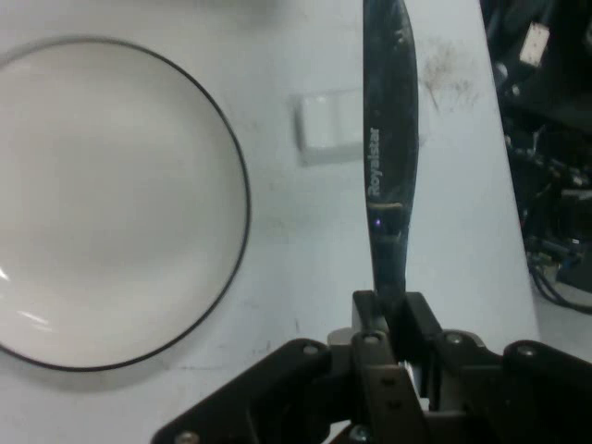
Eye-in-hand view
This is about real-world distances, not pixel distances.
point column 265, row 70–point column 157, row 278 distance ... 137 mm
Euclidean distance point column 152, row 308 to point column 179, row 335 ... 24 mm
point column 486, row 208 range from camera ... 327 mm
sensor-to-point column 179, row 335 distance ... 308 mm
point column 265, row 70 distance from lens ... 331 mm
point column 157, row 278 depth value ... 322 mm
